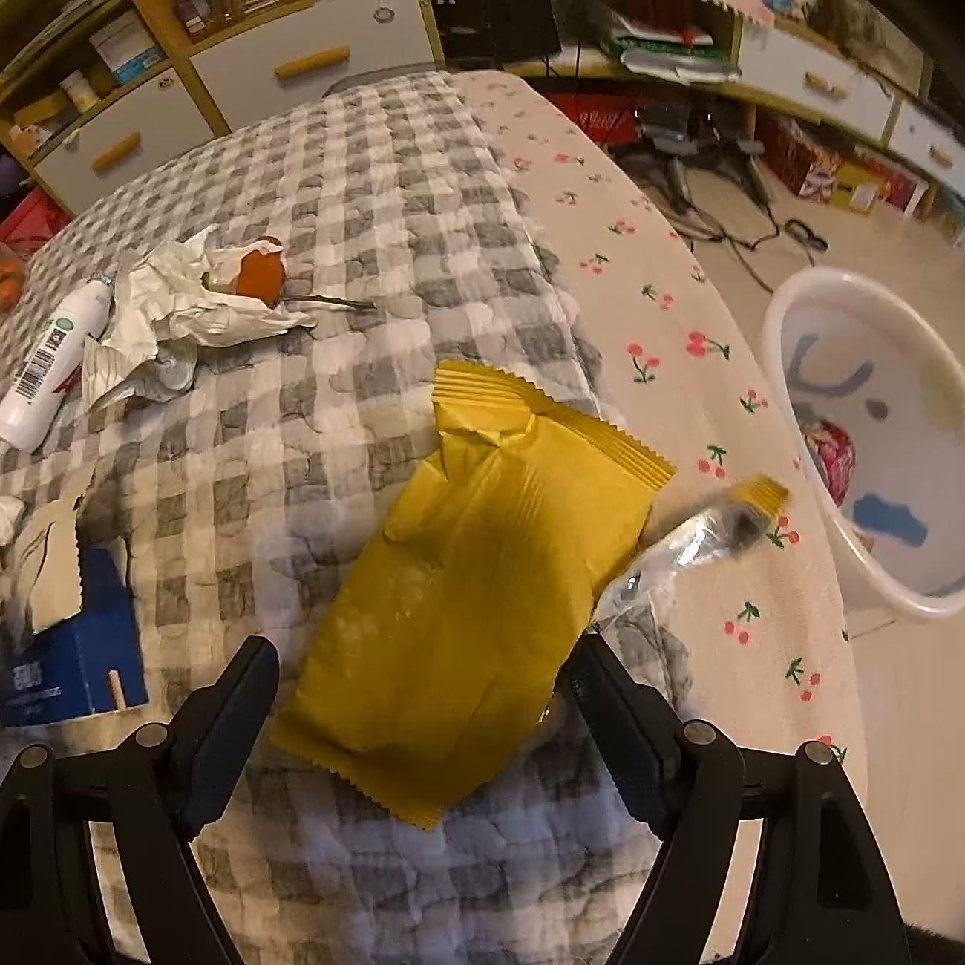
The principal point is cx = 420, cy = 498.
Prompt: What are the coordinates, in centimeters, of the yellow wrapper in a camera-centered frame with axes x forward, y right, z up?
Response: 10.6, 1.2, -1.3

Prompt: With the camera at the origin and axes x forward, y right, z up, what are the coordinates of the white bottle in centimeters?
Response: 18.0, -20.7, 8.8

